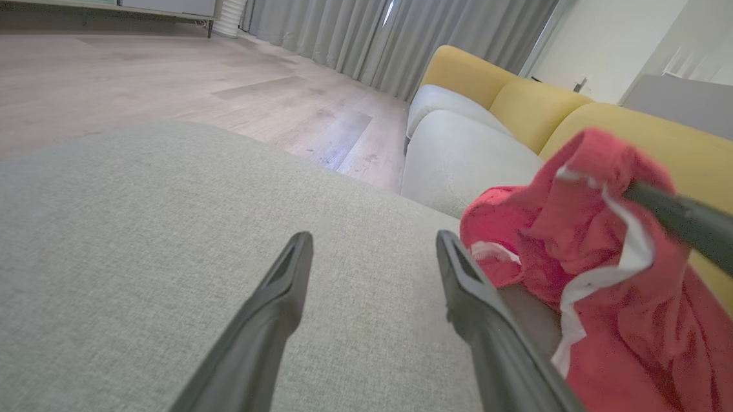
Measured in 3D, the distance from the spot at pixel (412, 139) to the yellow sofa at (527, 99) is 0.98m.
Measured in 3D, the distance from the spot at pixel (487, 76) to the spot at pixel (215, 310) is 2.82m.
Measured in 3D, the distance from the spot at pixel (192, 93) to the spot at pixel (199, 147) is 1.35m.
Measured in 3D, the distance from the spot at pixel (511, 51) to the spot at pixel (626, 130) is 2.58m.
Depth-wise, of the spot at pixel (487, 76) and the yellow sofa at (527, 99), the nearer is the yellow sofa at (527, 99).
